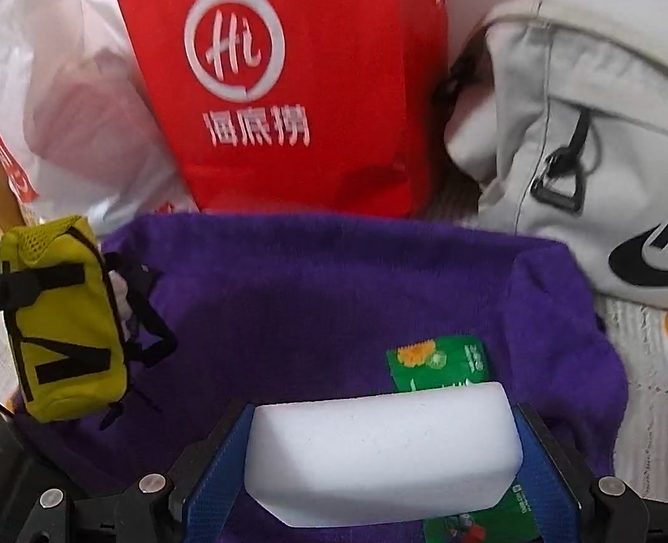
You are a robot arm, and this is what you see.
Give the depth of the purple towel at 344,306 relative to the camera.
About 24.3 cm.
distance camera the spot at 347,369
About 21.1 cm.
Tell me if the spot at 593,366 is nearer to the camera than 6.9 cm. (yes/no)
No.
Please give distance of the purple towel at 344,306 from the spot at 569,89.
About 19.1 cm.
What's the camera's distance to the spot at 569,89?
About 16.6 cm.
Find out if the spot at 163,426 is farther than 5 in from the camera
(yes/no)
Yes.
